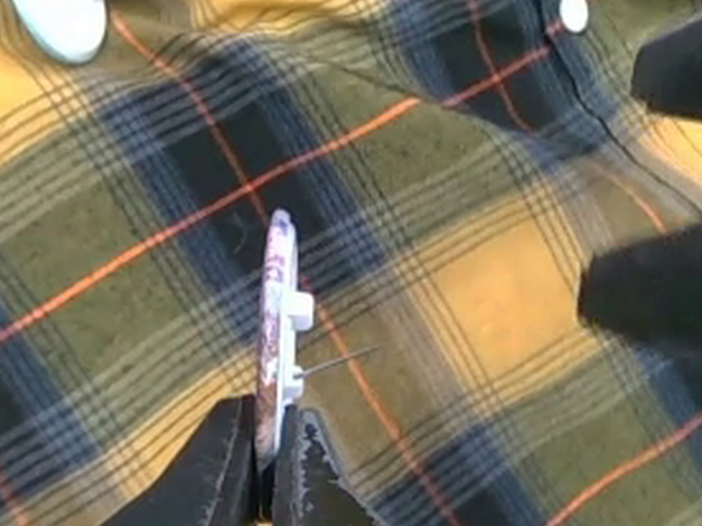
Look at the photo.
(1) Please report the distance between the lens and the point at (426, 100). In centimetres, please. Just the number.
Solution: 28.5
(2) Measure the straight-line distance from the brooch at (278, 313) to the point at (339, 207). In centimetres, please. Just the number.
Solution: 16.3
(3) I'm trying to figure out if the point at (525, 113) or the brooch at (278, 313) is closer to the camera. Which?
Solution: brooch at (278, 313)
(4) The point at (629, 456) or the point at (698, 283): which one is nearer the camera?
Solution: point at (698, 283)
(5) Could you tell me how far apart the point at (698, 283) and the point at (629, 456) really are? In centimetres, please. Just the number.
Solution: 17.9
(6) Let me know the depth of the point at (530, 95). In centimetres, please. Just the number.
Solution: 31.7
